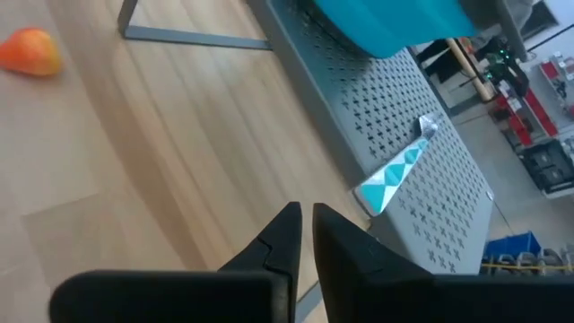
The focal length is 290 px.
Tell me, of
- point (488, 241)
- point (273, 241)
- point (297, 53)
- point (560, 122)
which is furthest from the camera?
point (560, 122)

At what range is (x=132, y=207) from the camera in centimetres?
21.7

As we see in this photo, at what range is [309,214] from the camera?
34.0cm

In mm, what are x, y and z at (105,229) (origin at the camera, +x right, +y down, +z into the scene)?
(-124, 45, 200)

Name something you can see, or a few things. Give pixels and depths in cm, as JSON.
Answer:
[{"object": "patterned utensil", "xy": [394, 175], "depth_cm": 15.0}]

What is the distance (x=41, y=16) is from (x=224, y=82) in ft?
0.547

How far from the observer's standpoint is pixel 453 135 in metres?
0.303

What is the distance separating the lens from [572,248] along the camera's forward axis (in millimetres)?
2454

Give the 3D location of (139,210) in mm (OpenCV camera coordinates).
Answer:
(-110, 35, 219)

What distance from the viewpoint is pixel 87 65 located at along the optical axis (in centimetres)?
24.1

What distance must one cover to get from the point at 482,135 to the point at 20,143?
18.165 feet

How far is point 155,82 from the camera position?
0.910 feet

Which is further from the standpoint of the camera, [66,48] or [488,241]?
[488,241]

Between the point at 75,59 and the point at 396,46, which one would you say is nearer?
the point at 396,46

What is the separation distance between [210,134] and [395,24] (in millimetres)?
195

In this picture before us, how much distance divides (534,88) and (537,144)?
0.896m

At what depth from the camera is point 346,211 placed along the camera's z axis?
39.0cm

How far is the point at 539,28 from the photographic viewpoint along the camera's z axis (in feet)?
12.181
